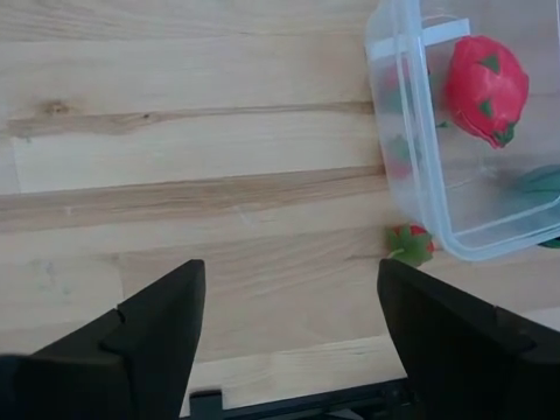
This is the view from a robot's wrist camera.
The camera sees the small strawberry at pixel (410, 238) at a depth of 0.274 m.
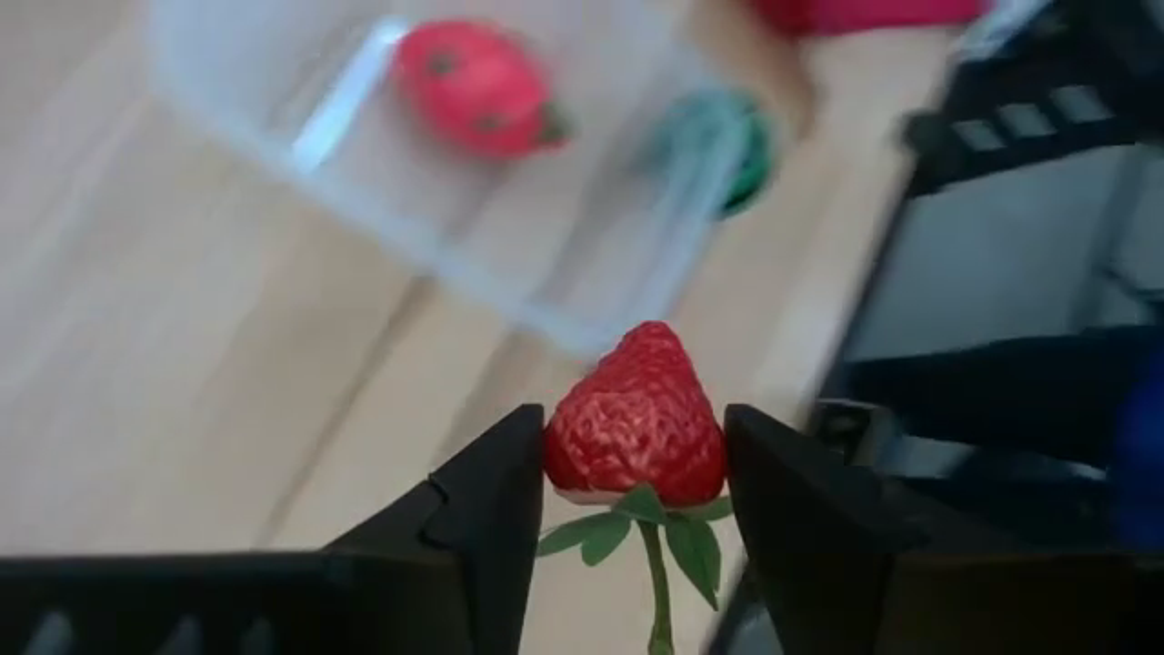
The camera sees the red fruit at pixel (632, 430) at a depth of 0.094 m.
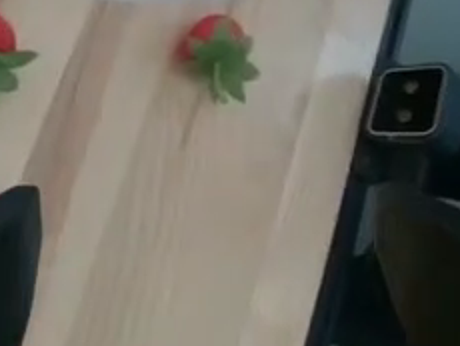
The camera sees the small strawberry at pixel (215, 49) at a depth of 0.305 m.
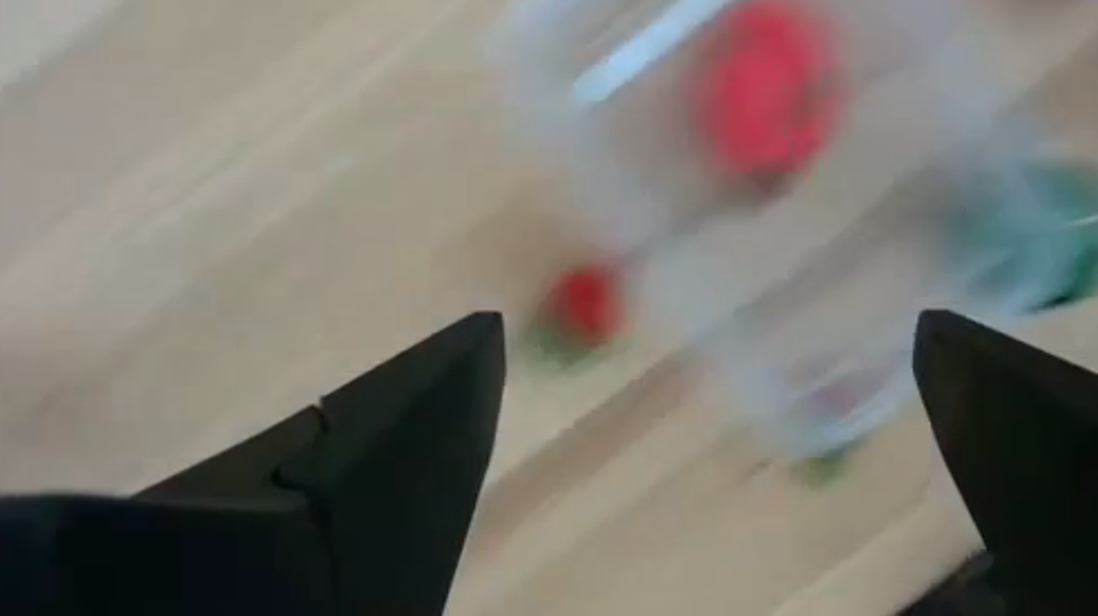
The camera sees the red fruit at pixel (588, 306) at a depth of 0.301 m.
